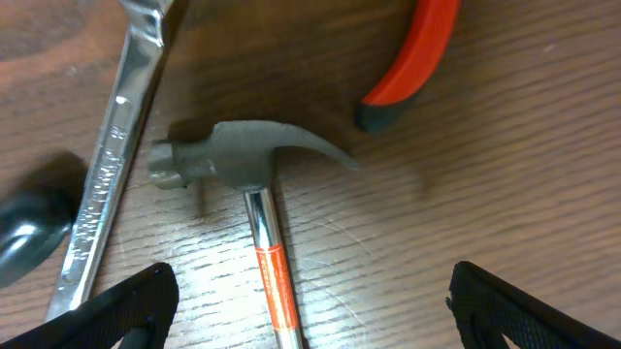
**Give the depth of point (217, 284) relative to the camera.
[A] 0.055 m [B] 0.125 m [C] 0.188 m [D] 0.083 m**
B

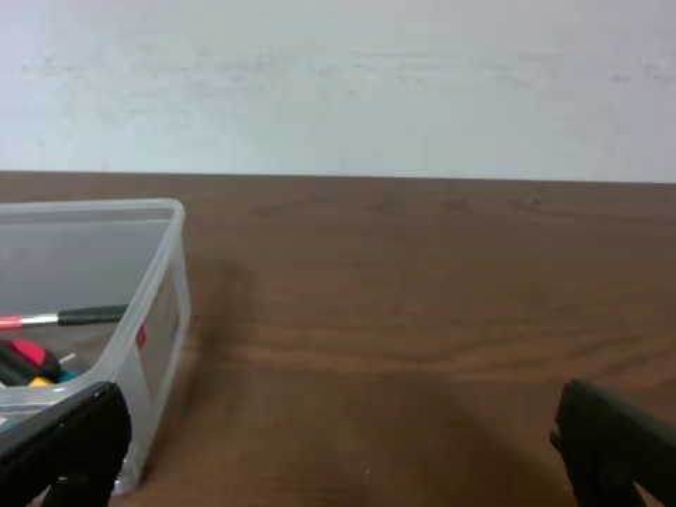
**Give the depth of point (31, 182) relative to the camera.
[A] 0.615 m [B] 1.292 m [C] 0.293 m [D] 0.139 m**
A

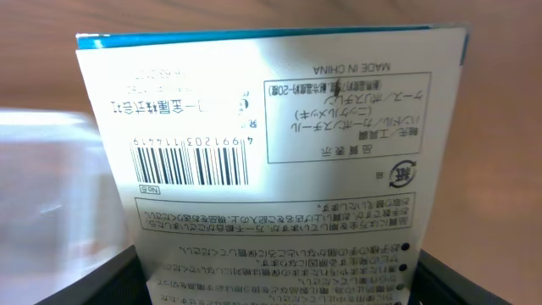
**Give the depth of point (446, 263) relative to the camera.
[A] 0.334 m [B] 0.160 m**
A

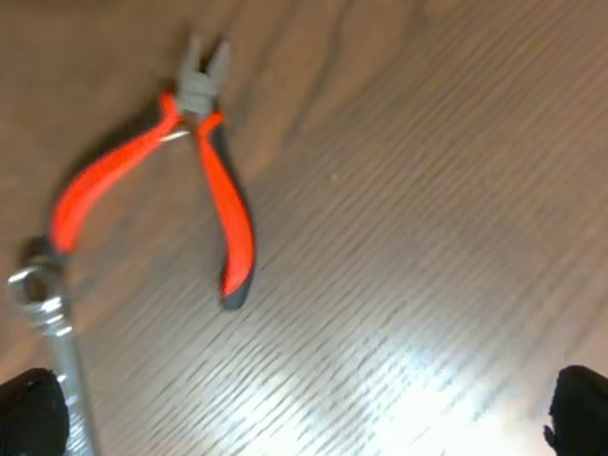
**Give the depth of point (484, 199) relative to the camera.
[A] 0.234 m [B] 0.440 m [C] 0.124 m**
A

